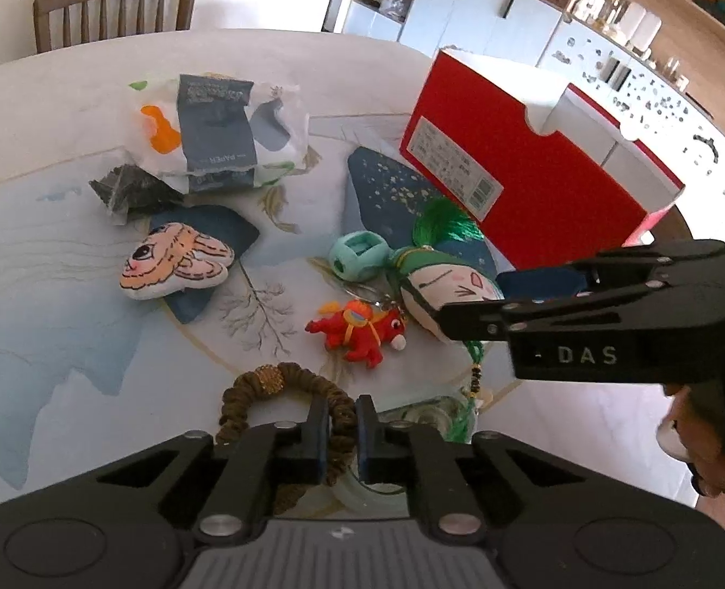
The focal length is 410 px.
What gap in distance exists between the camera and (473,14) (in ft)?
6.23

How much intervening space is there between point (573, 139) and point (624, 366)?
47.0cm

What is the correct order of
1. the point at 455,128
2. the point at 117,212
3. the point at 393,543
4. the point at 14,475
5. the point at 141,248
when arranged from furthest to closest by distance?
the point at 455,128 → the point at 117,212 → the point at 141,248 → the point at 14,475 → the point at 393,543

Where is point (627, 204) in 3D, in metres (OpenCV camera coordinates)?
(0.170, -0.059, 0.216)

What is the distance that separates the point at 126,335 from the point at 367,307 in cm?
12.6

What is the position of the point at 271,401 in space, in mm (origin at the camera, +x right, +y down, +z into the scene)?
(-42, 49, 179)

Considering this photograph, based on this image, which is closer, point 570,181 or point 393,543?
point 393,543

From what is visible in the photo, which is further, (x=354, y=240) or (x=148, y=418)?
(x=354, y=240)

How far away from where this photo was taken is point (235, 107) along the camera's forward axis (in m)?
0.22

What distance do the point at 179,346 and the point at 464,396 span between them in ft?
0.47

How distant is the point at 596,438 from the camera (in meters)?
0.23

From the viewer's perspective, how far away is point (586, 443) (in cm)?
22.1

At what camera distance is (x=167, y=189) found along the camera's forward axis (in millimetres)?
219

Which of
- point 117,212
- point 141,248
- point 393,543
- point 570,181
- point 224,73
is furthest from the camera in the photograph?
point 224,73

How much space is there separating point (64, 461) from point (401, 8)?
2.98 m

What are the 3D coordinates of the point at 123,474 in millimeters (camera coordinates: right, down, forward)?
(-50, 38, 69)

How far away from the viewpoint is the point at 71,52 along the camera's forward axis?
34.3 centimetres

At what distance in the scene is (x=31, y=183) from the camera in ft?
0.70

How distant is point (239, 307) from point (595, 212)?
23.0cm

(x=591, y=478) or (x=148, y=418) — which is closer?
(x=591, y=478)

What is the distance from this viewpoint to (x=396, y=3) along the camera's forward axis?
2.28 m

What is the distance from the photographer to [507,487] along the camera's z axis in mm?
69

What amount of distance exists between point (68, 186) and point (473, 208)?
30.8cm
